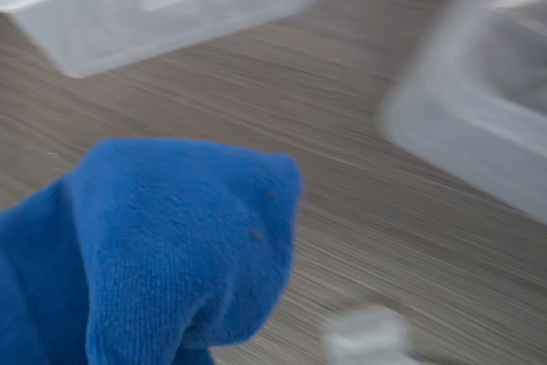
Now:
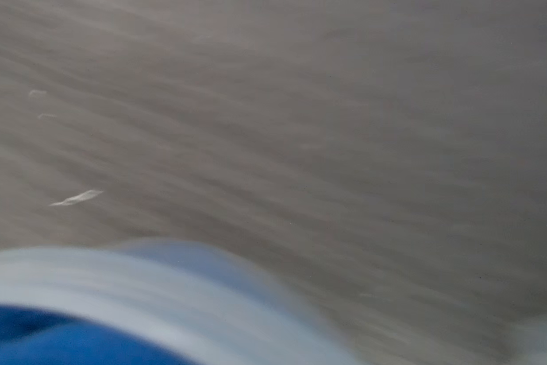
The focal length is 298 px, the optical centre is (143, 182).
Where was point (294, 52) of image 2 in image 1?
[208, 140]
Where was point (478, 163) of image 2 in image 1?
[310, 216]
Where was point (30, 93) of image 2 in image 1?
[48, 154]
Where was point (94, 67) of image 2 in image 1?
[88, 141]
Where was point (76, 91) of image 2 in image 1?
[76, 155]
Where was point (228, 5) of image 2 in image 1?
[170, 109]
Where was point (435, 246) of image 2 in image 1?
[284, 266]
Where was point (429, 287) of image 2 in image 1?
[280, 292]
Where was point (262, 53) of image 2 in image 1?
[189, 140]
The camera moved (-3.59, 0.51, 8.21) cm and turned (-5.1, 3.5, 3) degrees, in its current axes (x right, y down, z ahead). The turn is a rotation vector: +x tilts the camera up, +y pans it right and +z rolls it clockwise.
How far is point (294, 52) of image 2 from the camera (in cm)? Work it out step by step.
Same point in image 1: (208, 140)
Lens distortion: small, but non-square pixels can throw off triangulation
Estimated depth: about 13.3 cm
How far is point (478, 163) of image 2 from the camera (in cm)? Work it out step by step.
Same point in image 1: (310, 216)
Lens distortion: small
With the camera's turn undone = (310, 216) rotated by (5.1, -3.5, -3) degrees = (287, 181)
Shift in x = 287 - 478 = -191 px
Pixels from centre = 287 - 143 = 144 px
Depth = (focal length * move right - pixels from centre * move ahead) / shift = (298 * (-3.59) - 144 * 8.21) / (-191) = (-1069.82 - 1182.24) / (-191) = -2252.06 / (-191) = 11.8 cm
